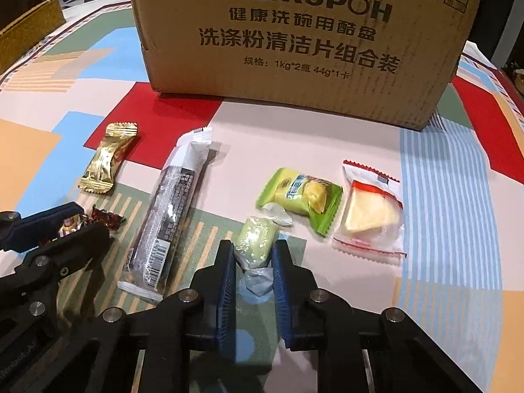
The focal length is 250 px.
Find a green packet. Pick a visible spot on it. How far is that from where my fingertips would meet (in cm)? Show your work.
Where the fingertips would meet: pixel (254, 249), depth: about 12.9 cm
Green packet: pixel (313, 197), depth: about 13.0 cm
Forward = object depth - fingertip depth = 13.0 - 12.9 = 0.1 cm
Right of the fingertips: about 3.1 cm
Down from the fingertips: about -2.7 cm
Straight-line distance = sqrt(forward^2 + right^2 + down^2) = sqrt(0.1^2 + 3.1^2 + (-2.7)^2) = 4.1 cm
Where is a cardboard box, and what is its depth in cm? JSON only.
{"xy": [288, 1], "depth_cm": 12.0}
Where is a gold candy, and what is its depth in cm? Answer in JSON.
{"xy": [119, 134], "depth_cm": 16.8}
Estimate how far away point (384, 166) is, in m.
0.160
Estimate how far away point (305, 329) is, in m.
0.068
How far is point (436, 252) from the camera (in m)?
0.123
